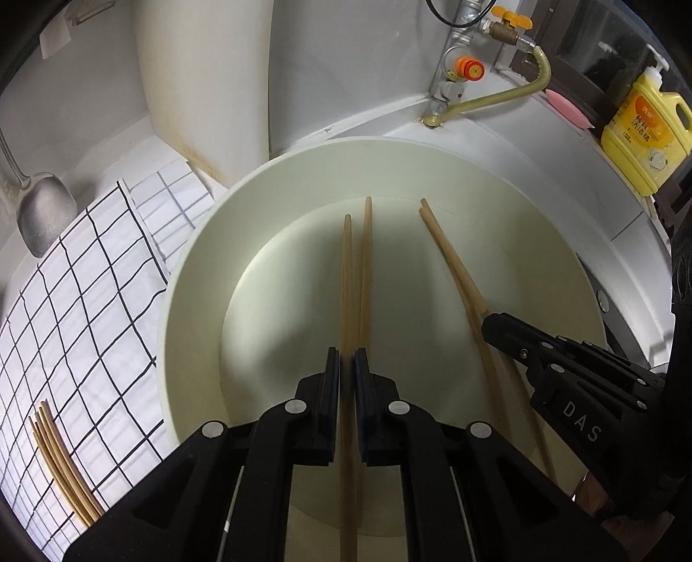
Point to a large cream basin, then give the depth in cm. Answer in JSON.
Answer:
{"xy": [203, 268], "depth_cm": 12.6}

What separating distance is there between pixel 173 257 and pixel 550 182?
49.6cm

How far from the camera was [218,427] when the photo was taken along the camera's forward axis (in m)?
0.065

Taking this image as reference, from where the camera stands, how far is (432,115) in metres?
0.317

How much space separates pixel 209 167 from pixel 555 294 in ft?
1.152

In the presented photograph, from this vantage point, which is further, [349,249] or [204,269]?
[349,249]

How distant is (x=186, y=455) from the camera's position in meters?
0.052

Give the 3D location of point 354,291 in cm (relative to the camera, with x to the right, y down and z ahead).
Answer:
(0.6, 0.2, 17.4)

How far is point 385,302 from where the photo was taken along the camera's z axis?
0.176 meters

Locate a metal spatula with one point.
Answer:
(41, 212)

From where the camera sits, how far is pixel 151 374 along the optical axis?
150mm

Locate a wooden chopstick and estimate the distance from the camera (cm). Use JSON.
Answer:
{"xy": [347, 277], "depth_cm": 17.7}

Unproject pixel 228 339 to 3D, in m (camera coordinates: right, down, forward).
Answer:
(-0.072, 0.031, 0.151)

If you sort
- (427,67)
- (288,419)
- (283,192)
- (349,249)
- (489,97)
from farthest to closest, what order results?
(427,67)
(489,97)
(349,249)
(283,192)
(288,419)

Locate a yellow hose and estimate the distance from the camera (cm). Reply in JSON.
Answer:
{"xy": [510, 93], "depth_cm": 22.1}

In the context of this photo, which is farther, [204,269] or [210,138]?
[210,138]

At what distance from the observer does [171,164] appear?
222 mm

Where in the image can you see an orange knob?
(469,69)

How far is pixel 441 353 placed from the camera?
167mm

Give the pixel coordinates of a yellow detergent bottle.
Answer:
(640, 130)

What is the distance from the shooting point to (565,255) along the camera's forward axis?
0.166 metres

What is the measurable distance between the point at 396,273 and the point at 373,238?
32 millimetres

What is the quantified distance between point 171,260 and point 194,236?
0.342 ft
